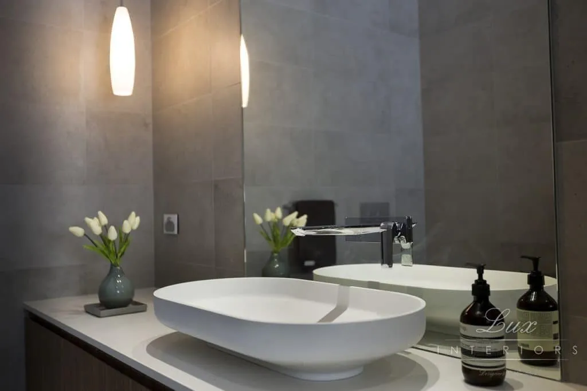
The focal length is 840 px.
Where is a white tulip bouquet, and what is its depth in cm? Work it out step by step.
Pixel: (108, 236)
Edges: (69, 230), (129, 236)
Size in the image = √((129 - 69)² + (236 - 230)²) = 60 px
True size ≈ 16.2 cm
Distance from the camera = focal length × true size / size in the image = 840 × 16.2 / 60 = 226.8 cm
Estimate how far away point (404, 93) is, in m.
1.867
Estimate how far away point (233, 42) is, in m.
2.269
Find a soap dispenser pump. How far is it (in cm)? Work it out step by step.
Pixel: (482, 338)
Edges: (479, 265), (485, 386)
Size in the image = √((485 - 479)² + (386 - 265)²) = 121 px
True size ≈ 21.5 cm
Distance from the camera = focal length × true size / size in the image = 840 × 21.5 / 121 = 149.3 cm
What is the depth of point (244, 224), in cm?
222.5
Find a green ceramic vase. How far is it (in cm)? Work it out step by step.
Pixel: (116, 289)
Edges: (114, 308), (117, 266)
Size in the image = √((117 - 114)² + (308 - 266)²) = 42 px
True size ≈ 10.9 cm
Distance from the camera = focal length × true size / size in the image = 840 × 10.9 / 42 = 218.0 cm
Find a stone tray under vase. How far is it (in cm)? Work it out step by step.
Pixel: (114, 311)
Edges: (86, 311), (146, 308)
Size in the image = √((146 - 86)² + (311 - 308)²) = 60 px
True size ≈ 15.7 cm
Distance from the camera = focal length × true size / size in the image = 840 × 15.7 / 60 = 219.8 cm
